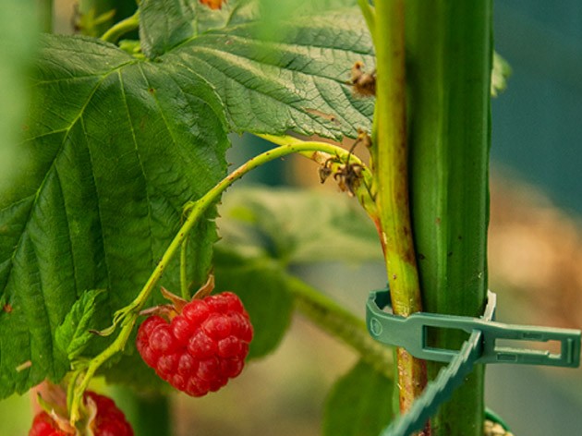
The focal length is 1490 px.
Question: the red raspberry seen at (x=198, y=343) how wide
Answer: Around 21 mm, I'd say.

